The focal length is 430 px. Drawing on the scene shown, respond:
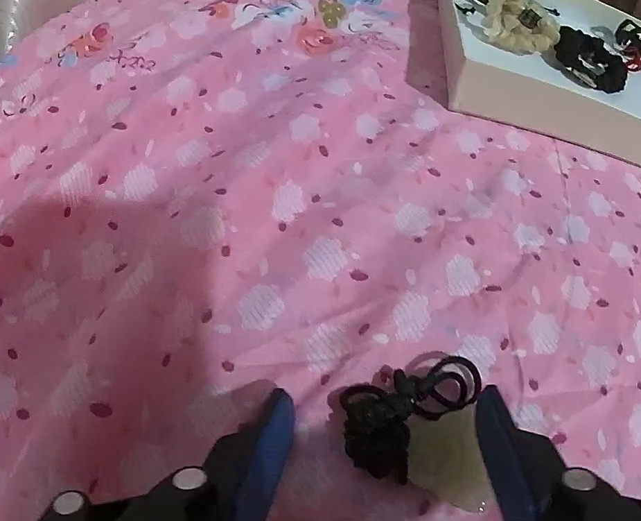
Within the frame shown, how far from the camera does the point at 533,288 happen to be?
150mm

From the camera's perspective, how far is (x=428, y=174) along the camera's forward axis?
0.181 m

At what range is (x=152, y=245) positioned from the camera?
0.138m

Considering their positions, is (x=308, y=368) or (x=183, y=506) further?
(x=308, y=368)

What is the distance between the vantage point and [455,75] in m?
0.202

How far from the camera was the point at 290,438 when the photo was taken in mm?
109

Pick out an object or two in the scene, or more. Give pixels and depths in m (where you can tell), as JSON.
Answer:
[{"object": "pale stone pendant", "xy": [445, 468], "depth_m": 0.110}, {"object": "black knotted cord", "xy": [382, 425]}]

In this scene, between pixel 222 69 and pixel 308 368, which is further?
pixel 222 69

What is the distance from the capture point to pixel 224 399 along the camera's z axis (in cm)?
12.1

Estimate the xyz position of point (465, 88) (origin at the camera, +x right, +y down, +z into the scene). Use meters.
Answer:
(0.071, -0.089, 0.197)

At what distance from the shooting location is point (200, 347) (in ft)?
0.424

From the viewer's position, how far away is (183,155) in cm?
17.3

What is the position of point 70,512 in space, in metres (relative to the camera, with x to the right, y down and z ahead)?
(-0.051, 0.046, 0.062)

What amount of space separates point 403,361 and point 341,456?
0.037 meters

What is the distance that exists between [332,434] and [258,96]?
158 mm

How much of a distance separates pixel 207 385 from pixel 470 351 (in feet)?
0.282

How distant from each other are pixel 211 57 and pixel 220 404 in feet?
0.519

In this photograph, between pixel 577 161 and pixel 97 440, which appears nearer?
pixel 97 440
